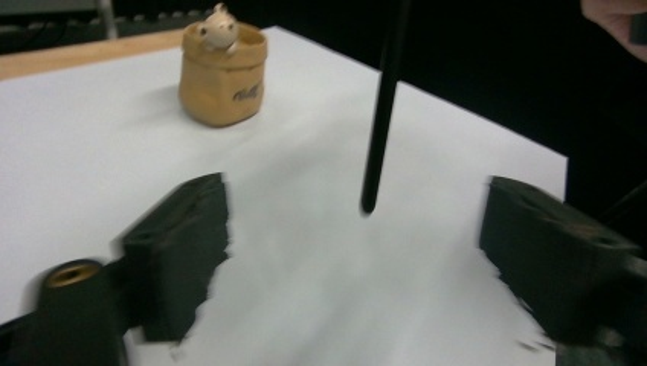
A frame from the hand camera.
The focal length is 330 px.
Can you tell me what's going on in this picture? A thin black rod points down toward a white tabletop between two dark gripper jaws, with a tan sack-shaped pot holding a little figure standing farther back.
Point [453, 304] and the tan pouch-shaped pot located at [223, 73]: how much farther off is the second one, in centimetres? About 6.4 cm.
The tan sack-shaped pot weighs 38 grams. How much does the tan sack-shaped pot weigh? 38 grams
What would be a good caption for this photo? A robot gripper's view of a black rod and a tan pot on a white table.
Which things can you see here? Tan pot with a small figure, black rod, white table, dark gripper jaws
